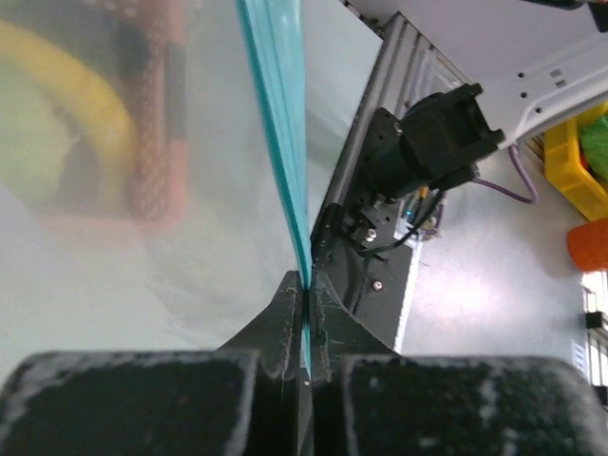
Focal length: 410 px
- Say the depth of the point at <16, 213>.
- approx. 285mm
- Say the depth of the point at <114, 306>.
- approx. 301mm
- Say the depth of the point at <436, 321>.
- approx. 471mm
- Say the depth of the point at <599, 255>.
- approx. 658mm
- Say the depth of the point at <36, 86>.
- approx. 314mm
